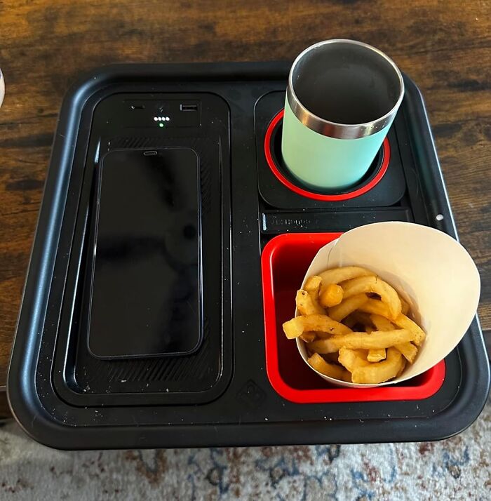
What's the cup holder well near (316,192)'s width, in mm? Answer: 91 mm
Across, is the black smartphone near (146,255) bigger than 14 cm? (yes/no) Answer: no
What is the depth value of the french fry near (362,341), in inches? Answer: 18.6 in
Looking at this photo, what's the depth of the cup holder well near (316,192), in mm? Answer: 556 mm
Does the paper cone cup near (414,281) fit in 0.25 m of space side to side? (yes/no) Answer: yes
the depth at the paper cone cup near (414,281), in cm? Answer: 49.8 cm
